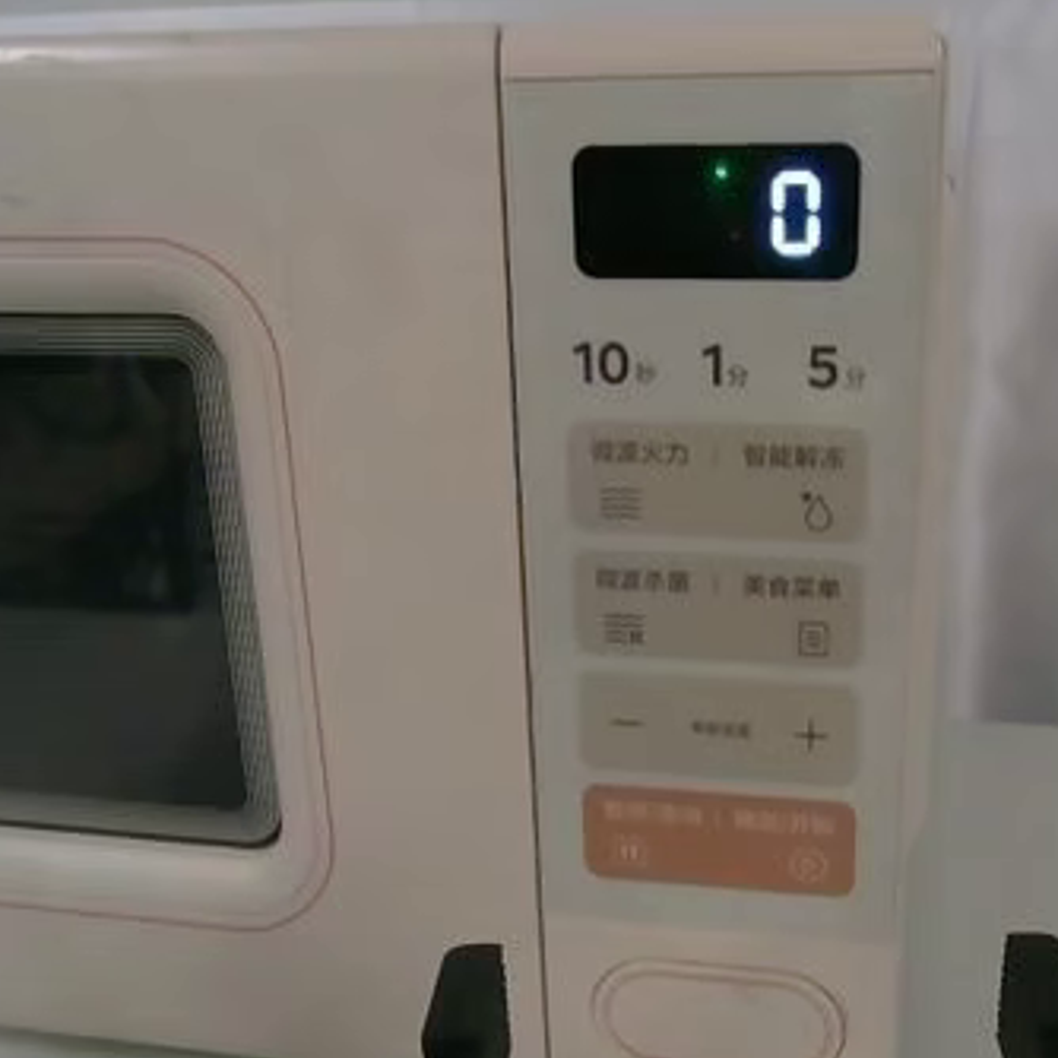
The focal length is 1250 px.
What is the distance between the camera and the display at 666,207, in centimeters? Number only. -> 22.8
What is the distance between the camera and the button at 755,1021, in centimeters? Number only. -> 28.2
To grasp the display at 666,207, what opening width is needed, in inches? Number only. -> 0.9
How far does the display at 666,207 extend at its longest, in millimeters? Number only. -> 52
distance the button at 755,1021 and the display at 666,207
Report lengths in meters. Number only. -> 0.178
